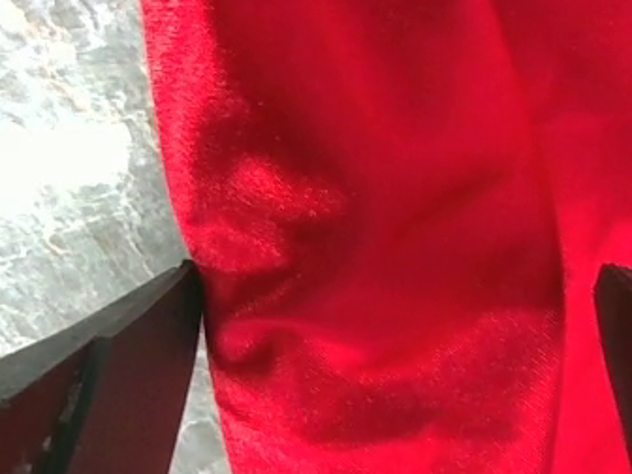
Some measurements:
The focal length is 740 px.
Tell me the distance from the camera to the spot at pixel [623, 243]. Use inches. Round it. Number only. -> 6
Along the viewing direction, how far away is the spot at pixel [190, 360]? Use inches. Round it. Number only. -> 6
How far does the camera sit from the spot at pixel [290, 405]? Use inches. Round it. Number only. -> 6
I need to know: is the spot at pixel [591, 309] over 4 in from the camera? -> yes
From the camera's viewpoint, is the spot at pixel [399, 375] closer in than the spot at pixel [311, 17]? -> no
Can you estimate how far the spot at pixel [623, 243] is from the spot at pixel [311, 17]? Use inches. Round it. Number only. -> 3
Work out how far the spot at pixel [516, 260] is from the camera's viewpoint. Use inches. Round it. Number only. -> 6
